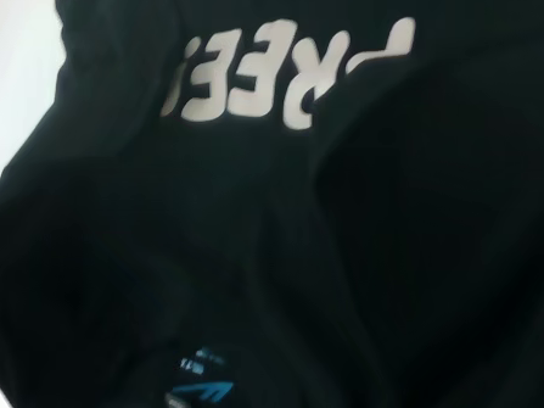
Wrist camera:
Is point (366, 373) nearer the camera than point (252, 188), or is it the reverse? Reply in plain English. In this photo, of point (366, 373) and point (252, 188), the one closer to the camera is point (366, 373).
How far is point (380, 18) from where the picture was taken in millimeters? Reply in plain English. In this image, the depth of point (380, 18) is roughly 345 mm.
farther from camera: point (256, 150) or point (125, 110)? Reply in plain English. Between point (256, 150) and point (125, 110), the greater distance from the camera belongs to point (125, 110).
